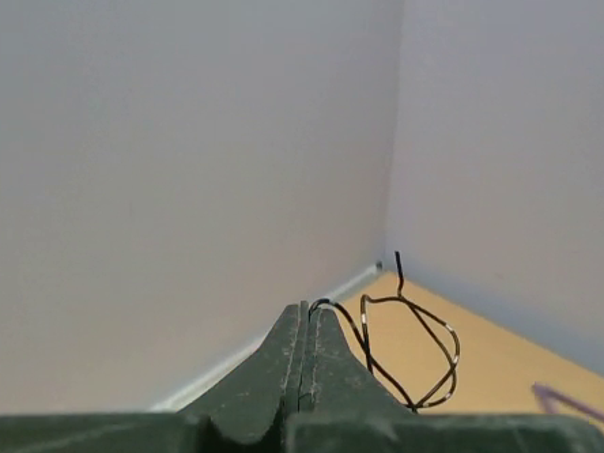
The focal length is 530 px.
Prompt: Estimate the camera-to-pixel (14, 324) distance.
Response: 23.6 in.

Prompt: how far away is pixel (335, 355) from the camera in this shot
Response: 4.0 in.

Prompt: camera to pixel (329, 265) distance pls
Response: 40.0 in.

